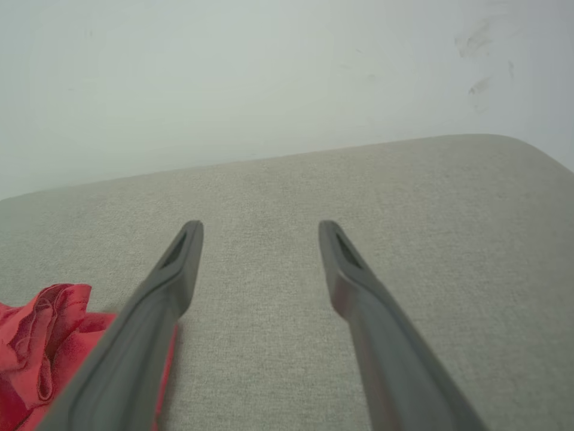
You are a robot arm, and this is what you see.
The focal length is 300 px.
From the point at (555, 126), how far is the garment at (31, 353)?
934 millimeters

So how far away from us is the garment at (31, 353) in this picture?
186 millimeters

How far from the camera would you say the point at (555, 126) is?
653 millimeters

What's the range from the camera to the point at (490, 66)?
589 millimeters

